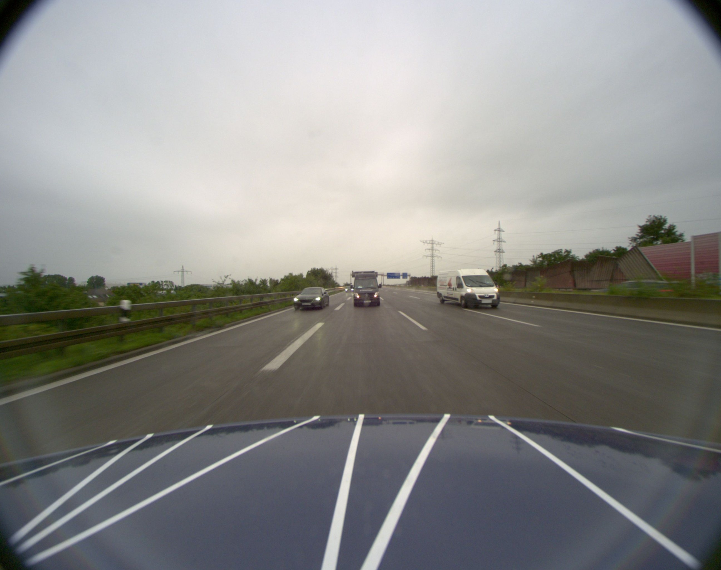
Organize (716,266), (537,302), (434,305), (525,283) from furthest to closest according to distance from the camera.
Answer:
(525,283), (716,266), (434,305), (537,302)

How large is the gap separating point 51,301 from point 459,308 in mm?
20635

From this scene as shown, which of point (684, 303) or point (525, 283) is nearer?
point (684, 303)

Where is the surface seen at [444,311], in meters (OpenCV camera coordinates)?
(4.66, 1.35, 14.30)

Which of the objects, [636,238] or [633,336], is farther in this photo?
[636,238]

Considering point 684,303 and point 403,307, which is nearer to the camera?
point 684,303

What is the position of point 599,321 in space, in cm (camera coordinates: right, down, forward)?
(928, 130, 987)

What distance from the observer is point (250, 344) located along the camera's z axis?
24.6 feet

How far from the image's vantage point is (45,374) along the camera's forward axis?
478 cm

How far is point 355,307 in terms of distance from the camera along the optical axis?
61.8 ft

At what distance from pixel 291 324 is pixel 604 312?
1378 cm

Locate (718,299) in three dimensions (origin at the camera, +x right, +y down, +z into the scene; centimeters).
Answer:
(1303, 44, 925)

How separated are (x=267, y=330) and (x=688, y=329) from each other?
14.2 m

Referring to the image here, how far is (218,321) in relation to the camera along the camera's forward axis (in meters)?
11.4

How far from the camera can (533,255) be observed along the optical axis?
54.4 metres

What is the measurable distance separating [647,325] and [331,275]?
73924 mm

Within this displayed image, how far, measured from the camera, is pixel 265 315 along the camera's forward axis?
14.8 m

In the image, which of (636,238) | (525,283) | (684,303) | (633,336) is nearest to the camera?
(633,336)

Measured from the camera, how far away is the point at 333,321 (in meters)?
11.9

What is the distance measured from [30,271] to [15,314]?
1.97 m

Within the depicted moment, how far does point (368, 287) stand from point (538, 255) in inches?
1986

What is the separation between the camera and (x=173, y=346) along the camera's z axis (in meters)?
7.43

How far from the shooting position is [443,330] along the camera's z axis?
8.85m
